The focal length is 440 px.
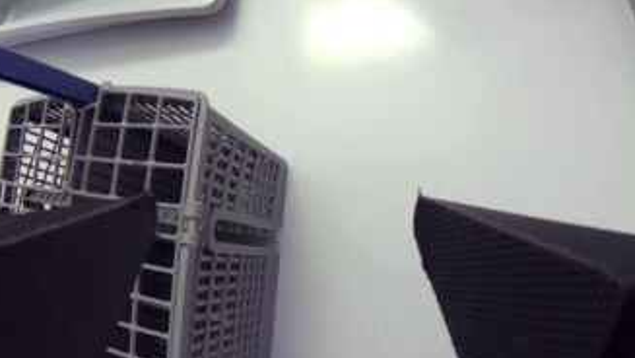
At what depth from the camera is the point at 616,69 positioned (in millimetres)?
245

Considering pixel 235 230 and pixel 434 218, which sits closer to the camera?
pixel 434 218

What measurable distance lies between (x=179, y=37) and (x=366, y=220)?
0.709 ft

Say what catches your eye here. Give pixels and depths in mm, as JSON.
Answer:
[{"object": "basket", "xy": [199, 286], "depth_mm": 191}]

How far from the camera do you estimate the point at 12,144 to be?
22.0 centimetres

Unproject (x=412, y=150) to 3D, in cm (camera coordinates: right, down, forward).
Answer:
(6.1, -1.7, 27.7)

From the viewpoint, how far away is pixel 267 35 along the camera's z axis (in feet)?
1.053

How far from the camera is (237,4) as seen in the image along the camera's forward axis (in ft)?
1.097

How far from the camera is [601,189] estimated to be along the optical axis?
23.9 cm

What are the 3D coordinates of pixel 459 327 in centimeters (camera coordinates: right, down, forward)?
(3.0, 3.3, 8.7)

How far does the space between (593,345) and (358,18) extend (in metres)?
0.293

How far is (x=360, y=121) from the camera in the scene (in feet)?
0.951

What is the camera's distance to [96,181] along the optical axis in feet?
0.632

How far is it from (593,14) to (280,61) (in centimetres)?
23.6

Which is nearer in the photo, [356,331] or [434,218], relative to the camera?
[434,218]

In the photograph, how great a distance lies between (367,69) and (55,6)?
1.203 ft

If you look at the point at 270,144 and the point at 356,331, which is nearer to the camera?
the point at 356,331

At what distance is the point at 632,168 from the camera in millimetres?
234
